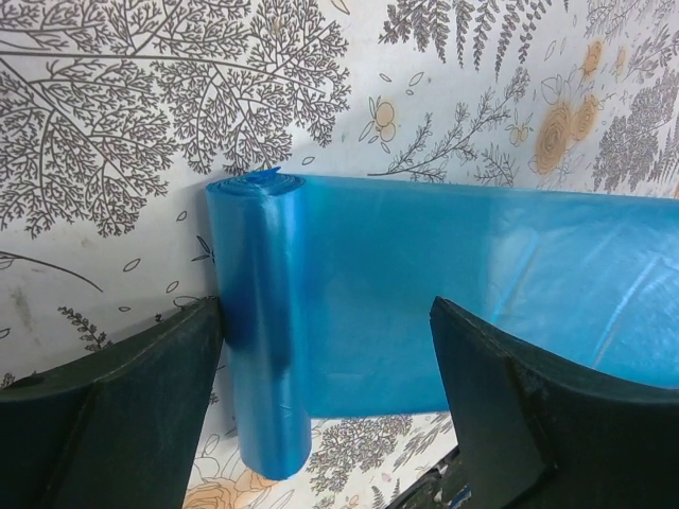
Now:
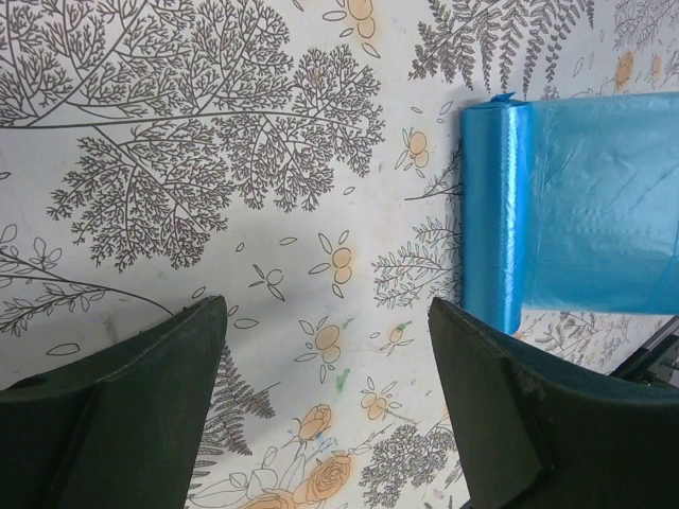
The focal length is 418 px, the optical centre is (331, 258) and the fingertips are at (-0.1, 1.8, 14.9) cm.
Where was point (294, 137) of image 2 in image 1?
[248, 94]
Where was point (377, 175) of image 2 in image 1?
[339, 146]
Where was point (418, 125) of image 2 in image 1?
[386, 95]
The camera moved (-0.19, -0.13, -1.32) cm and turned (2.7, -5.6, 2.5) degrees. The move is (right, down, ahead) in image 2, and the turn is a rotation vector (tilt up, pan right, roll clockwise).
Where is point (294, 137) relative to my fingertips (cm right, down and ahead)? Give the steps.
In image 1: (248, 94)
Lens distortion: small
With the camera's turn undone = (248, 94) rotated by (-2.7, 5.6, -2.5) degrees = (284, 121)
Disparity in y = 121 - 137 = -16 px
Pixels from centre = 121 - 258 = -137 px
Depth = (focal length * move down - pixels from centre * move ahead) / disparity = (418 * (-0.13) - (-137) * (-1.32)) / (-16) = (-54.34 - 180.84) / (-16) = -235.18 / (-16) = 14.7 cm
Right of the camera = (x - centre x) * depth / focal length = (294 - 331) * 14.7 / 418 = -1.3 cm
Down from the camera = (y - centre y) * depth / focal length = (137 - 258) * 14.7 / 418 = -4.3 cm
Offset = (right, down, depth) - fingertips = (-1.3, -4.3, 14.7) - (-0.1, 1.8, 14.9) = (-1.2, -6.1, -0.2) cm
Is that point where the fingertips would close? no
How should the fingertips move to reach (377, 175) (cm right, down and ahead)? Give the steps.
In image 1: (339, 146)
Lens distortion: small
With the camera's turn undone = (339, 146) rotated by (-2.7, 5.6, -2.5) degrees = (375, 165)
Disparity in y = 165 - 175 = -10 px
Pixels from centre = 165 - 258 = -93 px
Depth = (focal length * move down - pixels from centre * move ahead) / disparity = (418 * (-0.13) - (-93) * (-1.32)) / (-10) = (-54.34 - 122.76) / (-10) = -177.1 / (-10) = 17.7 cm
Right of the camera = (x - centre x) * depth / focal length = (377 - 331) * 17.7 / 418 = 1.9 cm
Down from the camera = (y - centre y) * depth / focal length = (175 - 258) * 17.7 / 418 = -3.5 cm
Offset = (right, down, depth) - fingertips = (1.9, -3.5, 17.7) - (-0.1, 1.8, 14.9) = (2.0, -5.3, 2.8) cm
Is that point where the fingertips would close? no
